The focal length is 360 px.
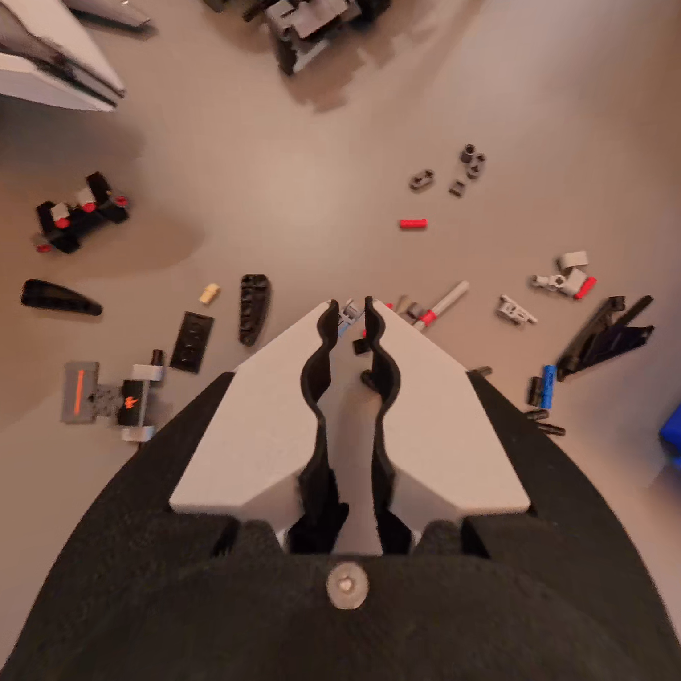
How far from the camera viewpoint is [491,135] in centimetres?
21.7

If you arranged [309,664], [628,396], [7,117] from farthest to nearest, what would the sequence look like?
[7,117], [628,396], [309,664]

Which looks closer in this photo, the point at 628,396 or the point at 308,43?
the point at 628,396

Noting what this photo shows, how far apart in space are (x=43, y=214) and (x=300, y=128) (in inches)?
6.05

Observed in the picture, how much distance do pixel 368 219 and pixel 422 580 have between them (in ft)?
0.635

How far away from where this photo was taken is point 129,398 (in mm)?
181

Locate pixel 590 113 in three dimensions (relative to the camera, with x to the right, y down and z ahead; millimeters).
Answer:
(156, -142, 217)

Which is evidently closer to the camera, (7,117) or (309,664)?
(309,664)

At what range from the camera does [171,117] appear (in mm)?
222

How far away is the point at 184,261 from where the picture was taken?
0.211 metres

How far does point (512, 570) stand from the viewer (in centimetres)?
5.1

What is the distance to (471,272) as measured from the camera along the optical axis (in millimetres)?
207

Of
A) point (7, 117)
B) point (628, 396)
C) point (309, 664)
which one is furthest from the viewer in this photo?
point (7, 117)

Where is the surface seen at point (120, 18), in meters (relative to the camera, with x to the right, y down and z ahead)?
(-0.133, -0.197, 0.221)

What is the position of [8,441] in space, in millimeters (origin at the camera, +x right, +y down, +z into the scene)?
(-178, 54, 200)

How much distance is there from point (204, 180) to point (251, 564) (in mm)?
219

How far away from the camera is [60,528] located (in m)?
0.193

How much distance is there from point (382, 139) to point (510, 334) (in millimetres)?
140

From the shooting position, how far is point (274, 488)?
67 mm

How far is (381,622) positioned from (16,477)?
0.771 ft

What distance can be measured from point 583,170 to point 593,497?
0.735 feet

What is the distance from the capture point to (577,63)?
22.1 centimetres

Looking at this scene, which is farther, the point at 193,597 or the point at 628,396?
the point at 628,396
